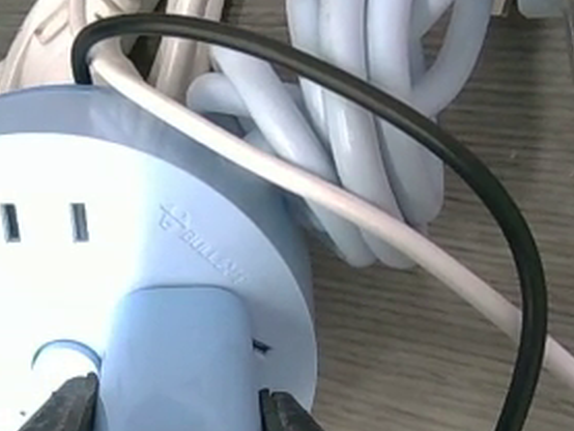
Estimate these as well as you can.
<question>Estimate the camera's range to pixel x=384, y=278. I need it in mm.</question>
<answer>around 204 millimeters</answer>
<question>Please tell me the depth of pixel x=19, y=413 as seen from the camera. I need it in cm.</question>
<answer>around 15.9 centimeters</answer>
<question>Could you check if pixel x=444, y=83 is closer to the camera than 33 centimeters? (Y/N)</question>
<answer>Y</answer>
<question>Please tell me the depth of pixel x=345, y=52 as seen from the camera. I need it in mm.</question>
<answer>around 148 millimeters</answer>
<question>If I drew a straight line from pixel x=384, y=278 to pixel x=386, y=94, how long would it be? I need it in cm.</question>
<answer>around 7.2 centimeters</answer>
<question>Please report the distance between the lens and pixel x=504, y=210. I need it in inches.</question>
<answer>around 5.6 inches</answer>
